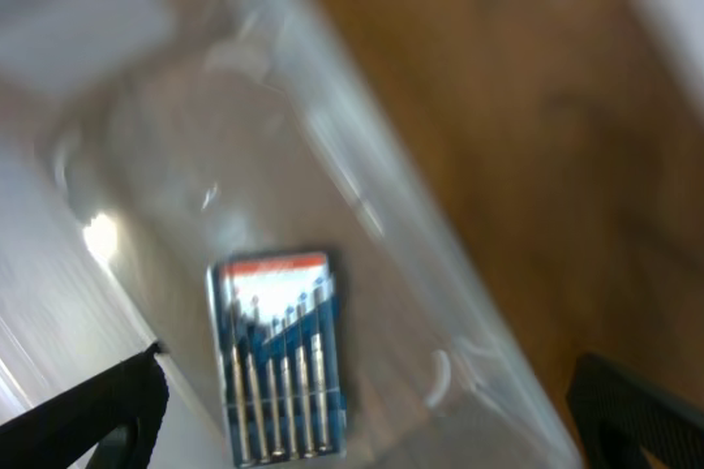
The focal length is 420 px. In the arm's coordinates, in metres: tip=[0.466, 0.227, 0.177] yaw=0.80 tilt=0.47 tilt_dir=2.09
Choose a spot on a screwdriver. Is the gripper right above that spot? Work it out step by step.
Screwdriver: at (303, 308)
Going straight down, the gripper lands at: (325, 292)
Offset right in the picture: about -0.015 m
Offset up in the picture: about -0.010 m
Picture right, in the arm's axes = (cos(yaw), sin(yaw)) = (cos(0.80), sin(0.80)) = (0.697, 0.717)
Picture up, in the arm's axes = (-sin(yaw), cos(yaw)) = (-0.717, 0.697)
Move = offset right * picture right + offset up * picture up = -0.015 * (0.697, 0.717) + (-0.010) * (-0.717, 0.697) = (-0.003, -0.018) m
Goal = tip + move = (0.466, 0.227) + (-0.003, -0.018) = (0.463, 0.209) m
Distance to move = sqrt((-0.003)^2 + (-0.018)^2) = 0.018 m
Lined up (within 0.02 m)? 0.018 < 0.02, so yes
